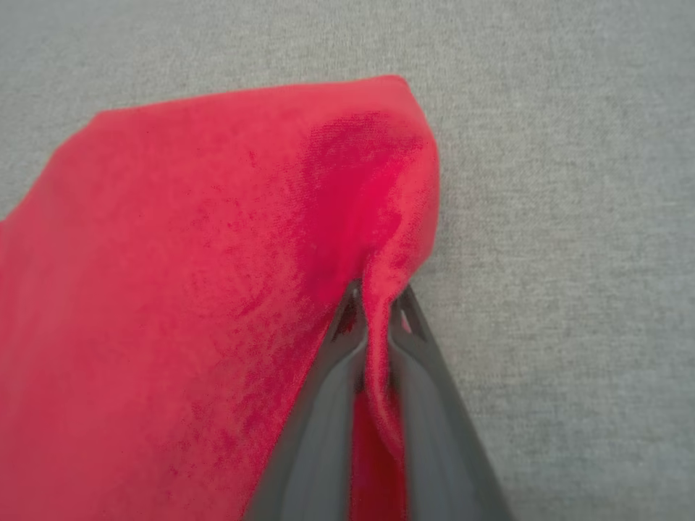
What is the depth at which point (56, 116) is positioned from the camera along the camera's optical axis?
181 mm

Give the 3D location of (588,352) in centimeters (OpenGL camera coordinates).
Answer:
(7.4, -2.8, -10.5)

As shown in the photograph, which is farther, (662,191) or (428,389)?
(662,191)

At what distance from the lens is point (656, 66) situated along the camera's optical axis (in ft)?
0.43

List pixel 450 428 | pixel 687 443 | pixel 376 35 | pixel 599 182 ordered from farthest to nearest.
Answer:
pixel 376 35, pixel 599 182, pixel 687 443, pixel 450 428

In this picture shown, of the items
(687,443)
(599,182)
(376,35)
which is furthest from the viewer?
(376,35)

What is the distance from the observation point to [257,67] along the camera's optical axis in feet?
0.54

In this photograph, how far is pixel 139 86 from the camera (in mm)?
176

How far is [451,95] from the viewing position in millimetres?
142

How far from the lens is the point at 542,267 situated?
11.5 cm

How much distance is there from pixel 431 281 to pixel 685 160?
0.337ft

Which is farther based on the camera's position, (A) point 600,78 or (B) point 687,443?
(A) point 600,78

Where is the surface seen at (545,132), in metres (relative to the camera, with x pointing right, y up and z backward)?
(0.075, 0.048, -0.130)

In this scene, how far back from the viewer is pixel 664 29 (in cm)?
13.8

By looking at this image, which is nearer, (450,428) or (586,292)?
(450,428)

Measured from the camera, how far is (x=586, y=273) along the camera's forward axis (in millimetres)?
112

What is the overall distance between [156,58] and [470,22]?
0.15 meters

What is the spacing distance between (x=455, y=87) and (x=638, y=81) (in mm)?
72

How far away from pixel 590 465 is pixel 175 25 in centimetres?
26.1

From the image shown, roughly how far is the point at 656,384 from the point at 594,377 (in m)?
0.02

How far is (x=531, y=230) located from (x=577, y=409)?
5.8cm

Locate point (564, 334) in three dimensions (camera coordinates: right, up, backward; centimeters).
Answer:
(6.8, -2.3, -10.8)

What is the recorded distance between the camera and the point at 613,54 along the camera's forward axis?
5.40 inches
